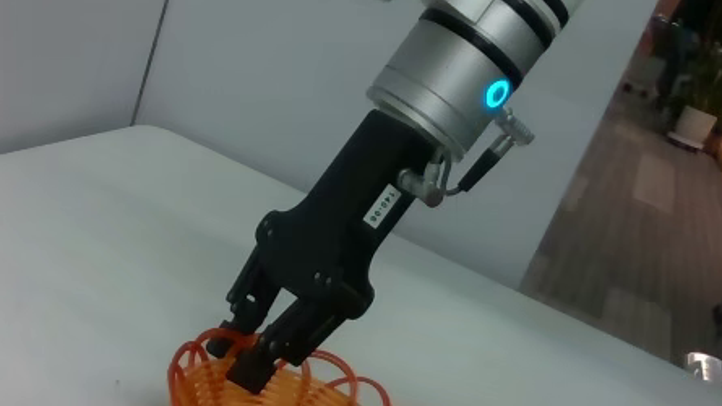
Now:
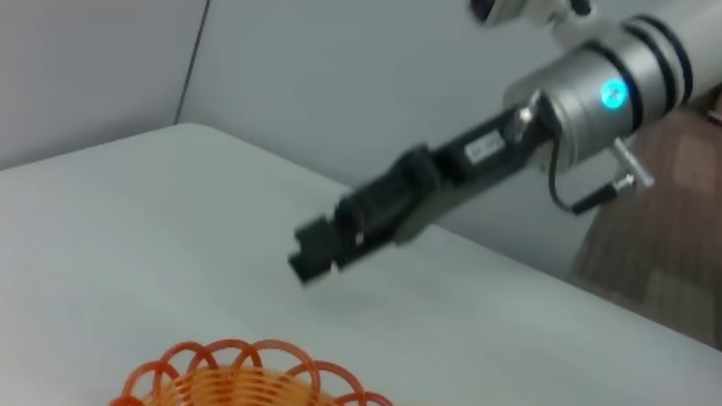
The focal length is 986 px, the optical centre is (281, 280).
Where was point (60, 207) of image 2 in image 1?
[8, 203]
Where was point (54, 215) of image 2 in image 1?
[1, 211]
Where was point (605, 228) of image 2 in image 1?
[566, 243]
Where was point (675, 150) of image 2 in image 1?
[636, 169]
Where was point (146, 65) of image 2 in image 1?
[103, 65]
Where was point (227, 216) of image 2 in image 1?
[181, 218]
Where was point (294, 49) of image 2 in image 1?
[253, 53]
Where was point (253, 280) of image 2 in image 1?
[204, 281]
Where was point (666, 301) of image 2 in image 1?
[623, 317]
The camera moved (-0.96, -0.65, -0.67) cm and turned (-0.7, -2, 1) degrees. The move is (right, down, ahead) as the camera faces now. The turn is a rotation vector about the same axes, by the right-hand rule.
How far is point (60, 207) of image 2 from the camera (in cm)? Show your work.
Same point in image 1: (8, 203)
Lens distortion: small
Without the rotation = (8, 203) rotated by (0.7, 2, -1) degrees = (43, 196)
Shift in x = 43 - 60 = -17 px
Pixels from centre = 43 - 281 = -238 px
Depth = (focal length * move right - pixels from centre * move ahead) / shift = (986 * (-0.96) - (-238) * (-0.67)) / (-17) = (-946.56 - 159.46) / (-17) = -1106.02 / (-17) = 65.1 cm
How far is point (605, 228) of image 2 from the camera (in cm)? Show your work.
Same point in image 1: (566, 243)
Lens distortion: small
Without the rotation = (566, 243) rotated by (0.7, 2, -1) degrees = (603, 225)
Shift in y = 225 - 228 = -3 px, too small to triangulate
Estimated depth ~ 299.5 cm
